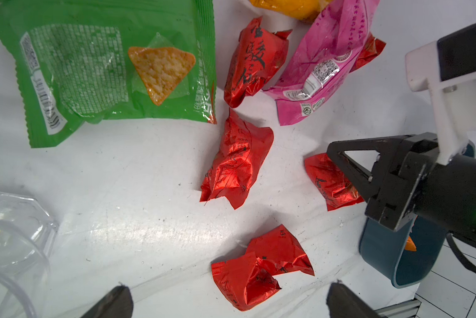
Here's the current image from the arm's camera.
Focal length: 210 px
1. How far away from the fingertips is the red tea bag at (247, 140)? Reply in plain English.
Estimated at 4.9 inches.
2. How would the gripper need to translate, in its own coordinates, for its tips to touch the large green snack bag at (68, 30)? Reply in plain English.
Go 3.1 inches left, 4.0 inches up and 2.6 inches forward.
